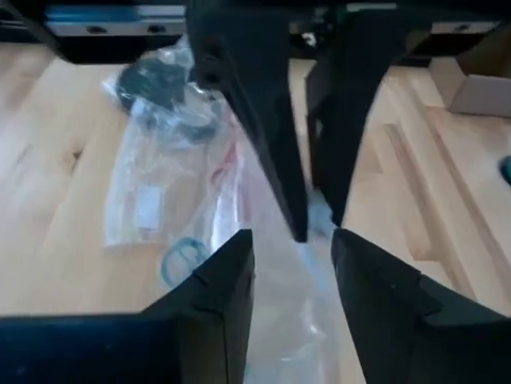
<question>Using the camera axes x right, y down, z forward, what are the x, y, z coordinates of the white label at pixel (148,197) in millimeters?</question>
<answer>(-107, 6, 310)</answer>
